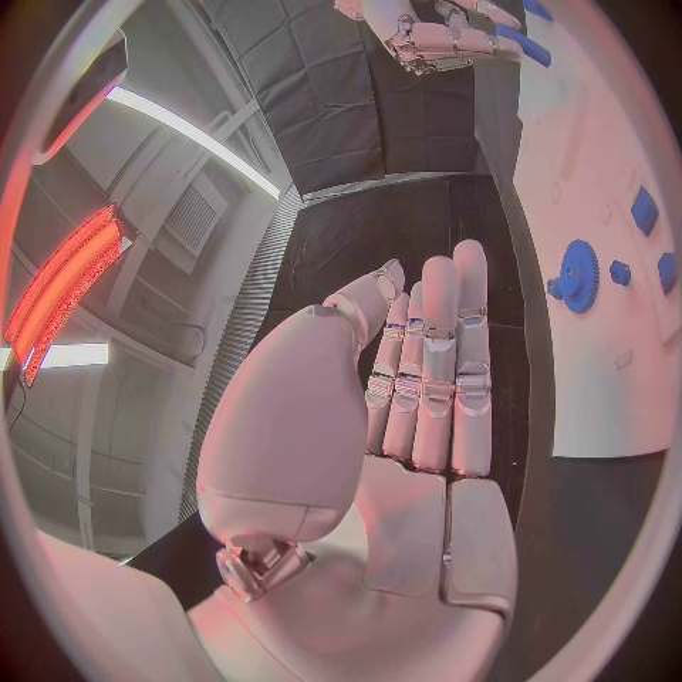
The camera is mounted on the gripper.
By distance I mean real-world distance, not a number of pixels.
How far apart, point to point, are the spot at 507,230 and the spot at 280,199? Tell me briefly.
Straight line: 1.74 metres.
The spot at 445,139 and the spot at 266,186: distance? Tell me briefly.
Straight line: 1.45 metres.
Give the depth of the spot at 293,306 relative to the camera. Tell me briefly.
1.02 metres.
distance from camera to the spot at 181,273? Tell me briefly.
About 1.35 metres.
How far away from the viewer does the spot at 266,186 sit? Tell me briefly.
Roughly 1.44 metres.
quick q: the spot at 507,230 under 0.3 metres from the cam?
nope
